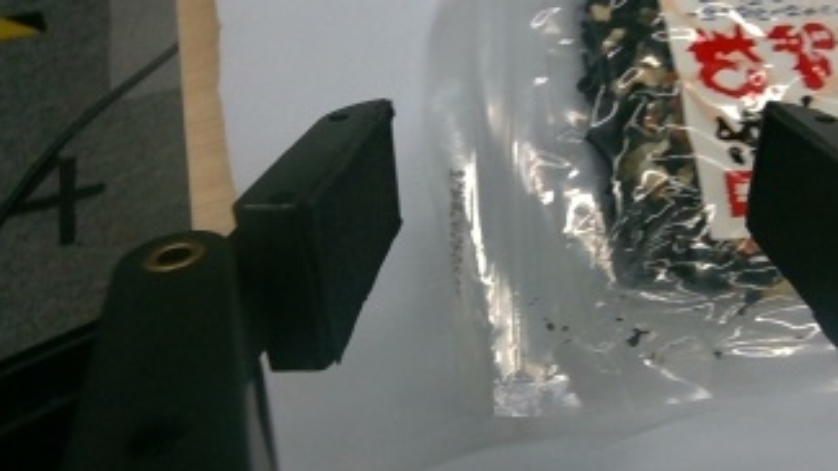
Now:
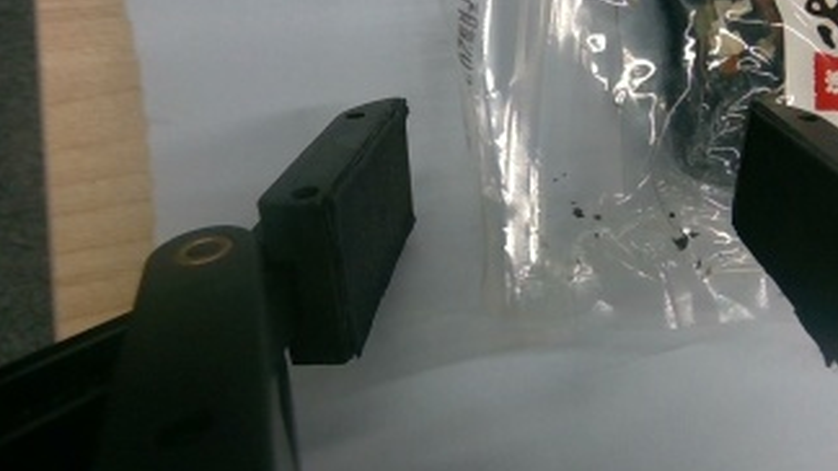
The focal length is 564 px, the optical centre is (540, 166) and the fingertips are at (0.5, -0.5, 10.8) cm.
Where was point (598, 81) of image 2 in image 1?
[550, 226]
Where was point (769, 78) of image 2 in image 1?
[690, 199]
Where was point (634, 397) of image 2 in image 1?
out of view
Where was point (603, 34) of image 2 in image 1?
[551, 190]
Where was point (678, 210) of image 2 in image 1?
[626, 315]
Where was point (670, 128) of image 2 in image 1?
[611, 253]
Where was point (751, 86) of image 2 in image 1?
[675, 208]
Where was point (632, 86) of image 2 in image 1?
[575, 225]
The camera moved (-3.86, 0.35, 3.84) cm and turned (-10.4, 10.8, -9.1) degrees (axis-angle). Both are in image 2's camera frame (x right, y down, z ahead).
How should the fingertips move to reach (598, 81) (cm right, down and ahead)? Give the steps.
In image 1: (550, 226)
Lens distortion: small
Without the rotation = (550, 226) rotated by (10.4, -10.8, 9.1) degrees = (441, 116)
Shift in x = 441 − 598 = -157 px
Pixels from centre = 441 − 540 = -99 px
Depth = (focal length × move right − pixels from centre × move ahead) ÷ shift = (564 × (-3.86) − (-99) × 3.84) ÷ (-157) = (-2177.04 − (-380.16)) ÷ (-157) = -1796.88 ÷ (-157) = 11.4 cm
Right of the camera = (x − centre x) × depth ÷ focal length = (598 − 540) × 11.4 ÷ 564 = 1.2 cm
Down from the camera = (y − centre y) × depth ÷ focal length = (81 − 166) × 11.4 ÷ 564 = -1.7 cm
From the fingertips = (right, down, depth) − fingertips = (1.2, -1.7, 11.4) − (0.5, -0.5, 10.8) = (0.7, -1.2, 0.6) cm
If I closed now, would that point be between the fingertips? maybe
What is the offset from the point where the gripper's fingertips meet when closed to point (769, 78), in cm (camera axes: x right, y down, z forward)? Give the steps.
In image 1: (690, 199)
Lens distortion: small
Without the rotation = (690, 199) rotated by (10.4, -10.8, 9.1) degrees = (582, 111)
Shift in x = 582 − 769 = -187 px
Pixels from centre = 582 − 540 = 42 px
Depth = (focal length × move right − pixels from centre × move ahead) ÷ shift = (564 × (-3.86) − 42 × 3.84) ÷ (-187) = (-2177.04 − 161.28) ÷ (-187) = -2338.32 ÷ (-187) = 12.5 cm
Right of the camera = (x − centre x) × depth ÷ focal length = (769 − 540) × 12.5 ÷ 564 = 5.1 cm
Down from the camera = (y − centre y) × depth ÷ focal length = (78 − 166) × 12.5 ÷ 564 = -2.0 cm
From the fingertips = (right, down, depth) − fingertips = (5.1, -2.0, 12.5) − (0.5, -0.5, 10.8) = (4.6, -1.5, 1.7) cm
If I closed now, would that point be between the fingertips? no
